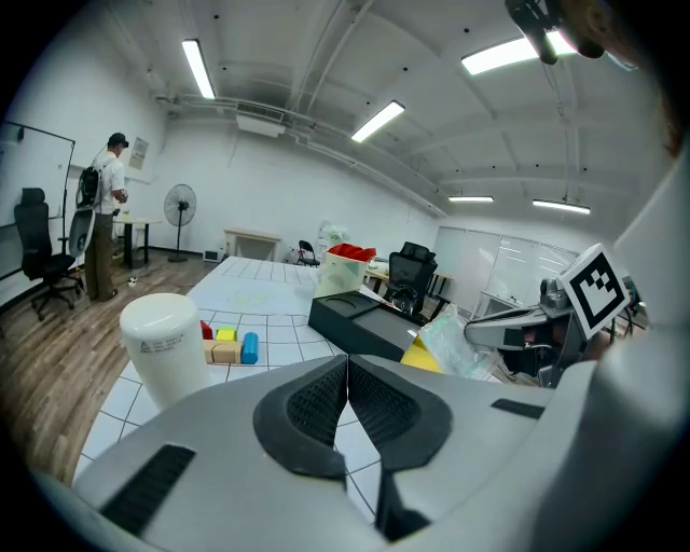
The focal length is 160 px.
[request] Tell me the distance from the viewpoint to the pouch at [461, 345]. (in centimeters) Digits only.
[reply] 17.9
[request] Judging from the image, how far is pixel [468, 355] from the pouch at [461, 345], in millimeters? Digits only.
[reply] 16
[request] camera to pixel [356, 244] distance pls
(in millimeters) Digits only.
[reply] 4214
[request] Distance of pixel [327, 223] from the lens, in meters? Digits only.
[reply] 3.794
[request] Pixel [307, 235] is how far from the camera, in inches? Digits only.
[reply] 145.0
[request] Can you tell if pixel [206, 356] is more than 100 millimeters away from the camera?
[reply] Yes.
